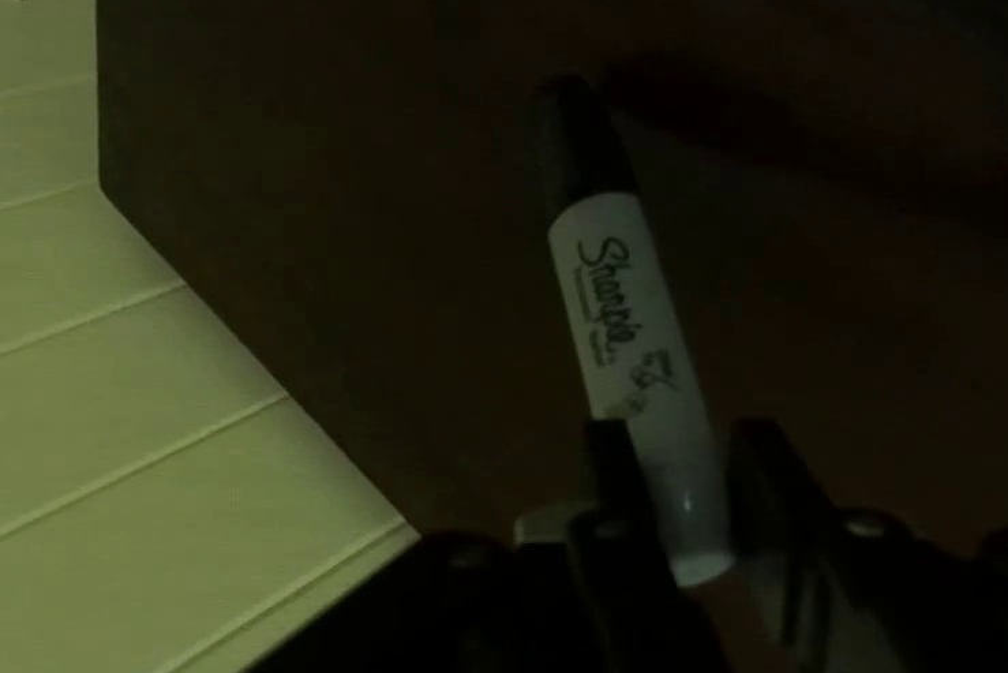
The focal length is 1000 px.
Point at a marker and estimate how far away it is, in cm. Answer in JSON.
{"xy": [615, 288], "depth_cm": 19.4}
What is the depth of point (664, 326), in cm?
18.8
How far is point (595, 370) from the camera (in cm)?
18.5
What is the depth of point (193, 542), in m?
0.423
